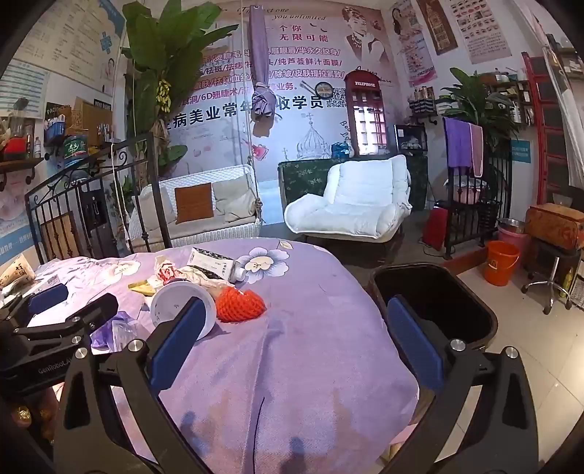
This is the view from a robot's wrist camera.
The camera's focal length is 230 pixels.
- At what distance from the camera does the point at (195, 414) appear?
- approx. 15.6 cm
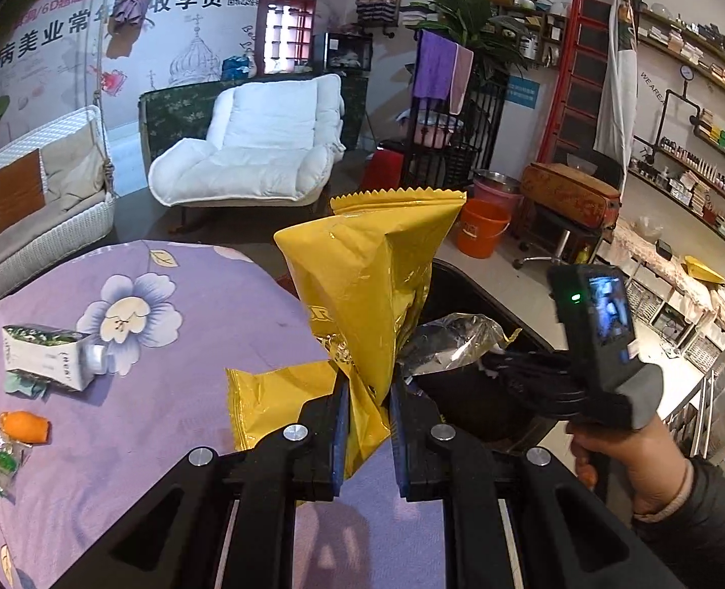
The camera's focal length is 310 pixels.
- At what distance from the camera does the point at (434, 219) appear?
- approx. 10.0 cm
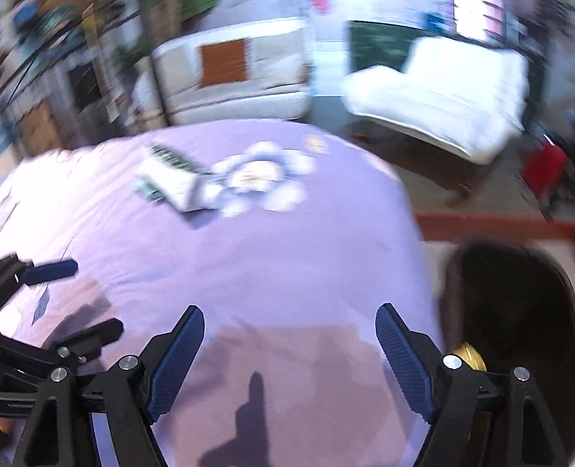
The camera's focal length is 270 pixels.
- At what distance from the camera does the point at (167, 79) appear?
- approx. 151.8 cm
